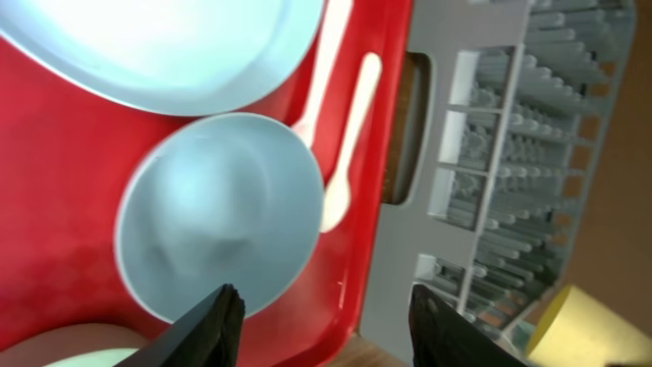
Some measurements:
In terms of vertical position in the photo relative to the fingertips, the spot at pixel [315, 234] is further up.
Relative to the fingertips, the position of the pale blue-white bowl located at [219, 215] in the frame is higher.
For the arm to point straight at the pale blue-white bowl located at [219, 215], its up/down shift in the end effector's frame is 4.3 centimetres down.
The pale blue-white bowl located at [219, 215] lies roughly 14.3 centimetres from the fingertips.
